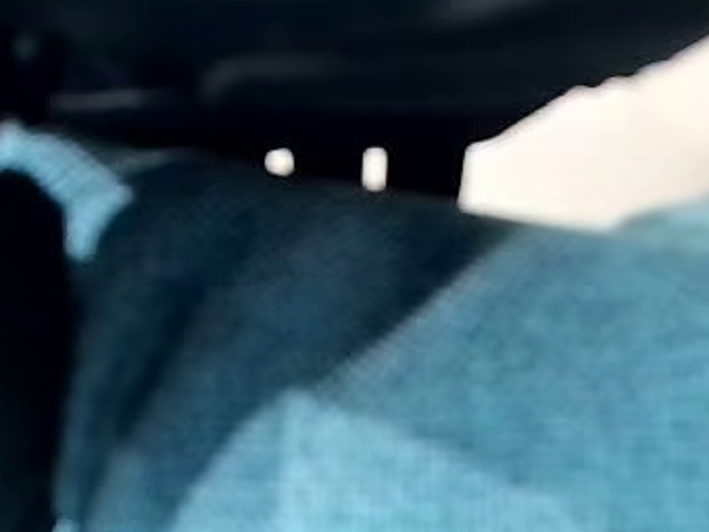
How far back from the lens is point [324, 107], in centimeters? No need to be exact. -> 7 centimeters.
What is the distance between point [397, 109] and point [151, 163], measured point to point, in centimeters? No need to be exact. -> Approximately 4 centimeters.
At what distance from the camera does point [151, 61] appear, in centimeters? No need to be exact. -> Depth: 6 centimeters.
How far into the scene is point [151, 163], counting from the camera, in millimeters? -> The depth is 91 millimeters.
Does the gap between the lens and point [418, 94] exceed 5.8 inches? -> no
